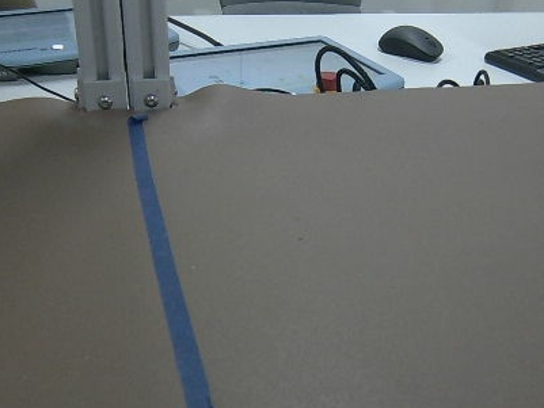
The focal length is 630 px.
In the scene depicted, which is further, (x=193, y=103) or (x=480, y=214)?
(x=193, y=103)

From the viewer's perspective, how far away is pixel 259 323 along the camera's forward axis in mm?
281

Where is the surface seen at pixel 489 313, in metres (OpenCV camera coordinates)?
(0.103, 0.052, 0.291)

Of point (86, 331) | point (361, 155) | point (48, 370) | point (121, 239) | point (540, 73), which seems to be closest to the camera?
point (48, 370)

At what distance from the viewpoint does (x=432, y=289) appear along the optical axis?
306 mm

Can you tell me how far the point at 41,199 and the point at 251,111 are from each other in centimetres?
18.3

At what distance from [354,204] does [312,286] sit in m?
0.087

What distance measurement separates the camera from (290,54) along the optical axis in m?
0.835

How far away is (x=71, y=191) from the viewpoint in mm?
378

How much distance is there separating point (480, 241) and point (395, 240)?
49mm

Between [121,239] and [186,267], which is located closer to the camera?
[186,267]

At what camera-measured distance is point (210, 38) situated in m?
0.931

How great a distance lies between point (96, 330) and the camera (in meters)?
0.275

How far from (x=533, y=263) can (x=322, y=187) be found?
13.4 cm

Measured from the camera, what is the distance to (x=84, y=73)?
1.508 ft

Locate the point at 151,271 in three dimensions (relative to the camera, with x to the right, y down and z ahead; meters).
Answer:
(-0.059, 0.033, 0.313)

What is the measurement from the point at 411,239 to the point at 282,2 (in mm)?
1284

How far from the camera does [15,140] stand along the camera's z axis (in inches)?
17.06

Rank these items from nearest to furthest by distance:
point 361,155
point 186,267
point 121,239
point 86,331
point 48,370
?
point 48,370 < point 86,331 < point 186,267 < point 121,239 < point 361,155

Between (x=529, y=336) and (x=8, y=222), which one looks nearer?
(x=529, y=336)

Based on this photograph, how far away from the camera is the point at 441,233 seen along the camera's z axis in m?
0.351

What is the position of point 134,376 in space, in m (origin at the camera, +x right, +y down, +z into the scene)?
(-0.054, 0.069, 0.252)

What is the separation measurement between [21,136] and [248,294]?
228 millimetres
